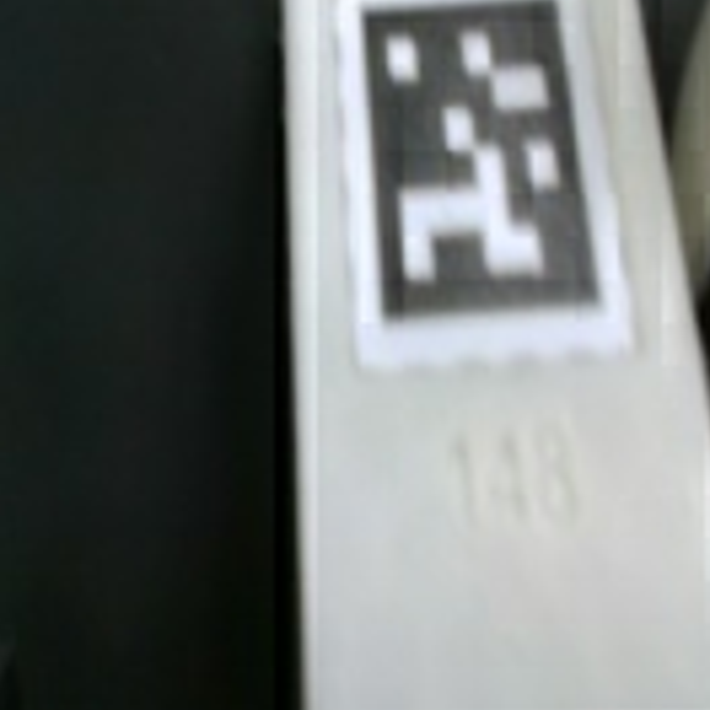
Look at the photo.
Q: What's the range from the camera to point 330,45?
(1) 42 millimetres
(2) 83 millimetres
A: (2)
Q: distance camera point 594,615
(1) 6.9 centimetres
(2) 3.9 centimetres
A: (1)
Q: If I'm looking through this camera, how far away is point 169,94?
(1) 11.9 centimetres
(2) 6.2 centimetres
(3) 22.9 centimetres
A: (1)
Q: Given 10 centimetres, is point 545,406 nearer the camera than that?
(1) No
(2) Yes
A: (2)
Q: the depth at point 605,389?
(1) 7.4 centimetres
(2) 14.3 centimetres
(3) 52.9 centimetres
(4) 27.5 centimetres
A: (1)
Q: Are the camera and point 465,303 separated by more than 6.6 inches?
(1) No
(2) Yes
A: (1)
